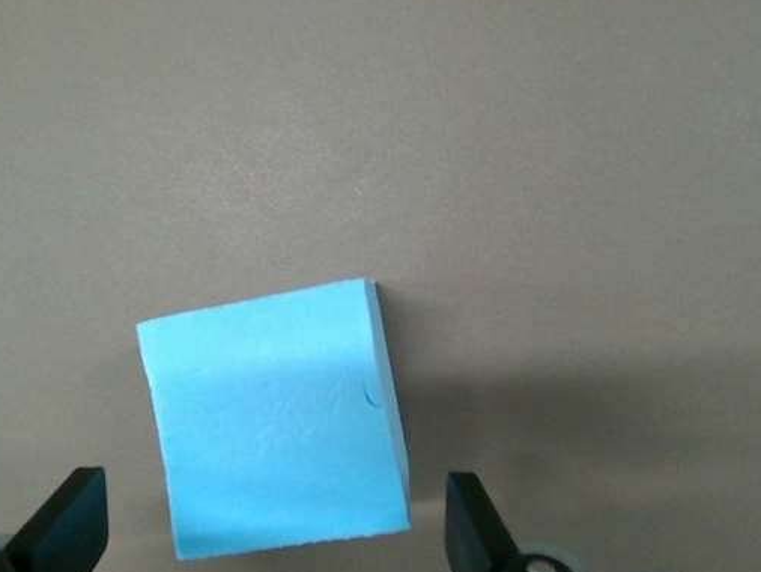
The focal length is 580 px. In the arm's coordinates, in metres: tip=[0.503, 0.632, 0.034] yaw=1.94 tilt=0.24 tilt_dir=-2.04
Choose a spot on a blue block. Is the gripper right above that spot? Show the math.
Blue block: pixel (274, 396)
Going straight down, the gripper lands at: (281, 483)
Offset right in the image ≈ 0.006 m
Offset up in the image ≈ 0.029 m
Image right, in the arm's axes = (cos(yaw), sin(yaw)) = (cos(1.94), sin(1.94)) = (-0.361, 0.933)
Image up, in the arm's axes = (-sin(yaw), cos(yaw)) = (-0.933, -0.361)
Move = offset right · image right + offset up · image up = 0.006 · (-0.361, 0.933) + 0.029 · (-0.933, -0.361) = (-0.029, -0.005) m
New position = tip + move = (0.503, 0.632) + (-0.029, -0.005) = (0.474, 0.627) m
Length of the move = √((-0.029)² + (-0.005)²) = 0.029 m
Lined up (within 0.02 m)? 0.029 ≥ 0.02, so no
